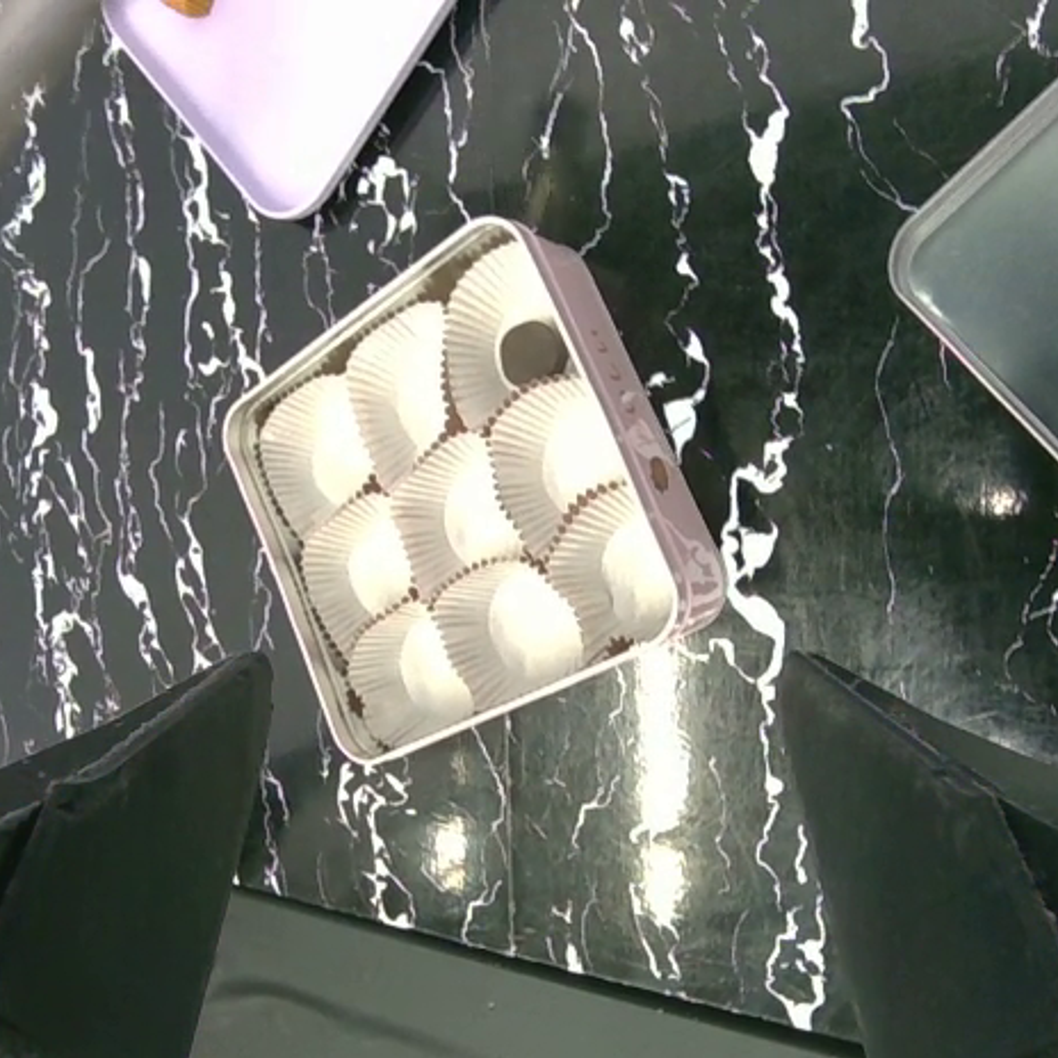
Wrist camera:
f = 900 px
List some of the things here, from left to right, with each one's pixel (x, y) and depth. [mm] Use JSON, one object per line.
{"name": "light purple tray", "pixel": [283, 96], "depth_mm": 462}
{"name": "white paper baking cup", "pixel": [315, 459], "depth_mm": 434}
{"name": "white paper baking cup", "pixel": [356, 568], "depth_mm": 426}
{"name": "white paper baking cup", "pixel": [395, 381], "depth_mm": 410}
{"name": "white paper baking cup", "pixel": [402, 673], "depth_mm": 425}
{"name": "white paper baking cup", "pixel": [450, 518], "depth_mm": 403}
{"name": "pink box", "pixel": [468, 500], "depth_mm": 395}
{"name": "white paper baking cup", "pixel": [502, 336], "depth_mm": 388}
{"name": "white paper baking cup", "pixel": [507, 632], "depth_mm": 408}
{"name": "white paper baking cup", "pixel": [552, 445], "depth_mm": 377}
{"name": "white paper baking cup", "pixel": [607, 562], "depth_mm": 379}

